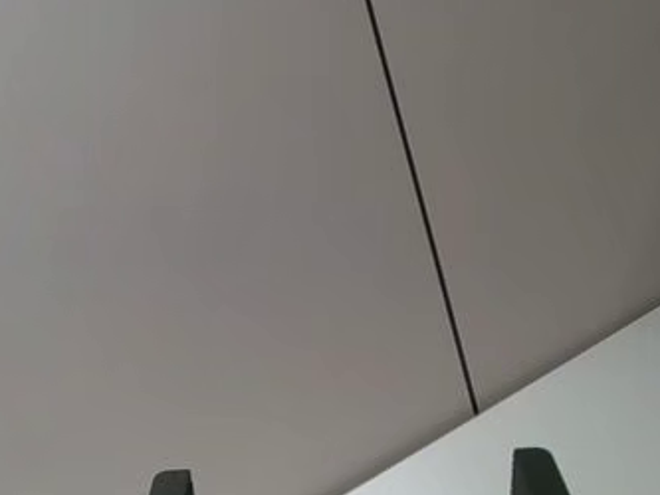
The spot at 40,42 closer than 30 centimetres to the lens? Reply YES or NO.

NO.

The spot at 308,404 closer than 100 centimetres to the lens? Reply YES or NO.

YES.

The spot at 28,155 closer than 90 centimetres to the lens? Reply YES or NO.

YES.

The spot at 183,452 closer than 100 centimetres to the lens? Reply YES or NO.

YES.

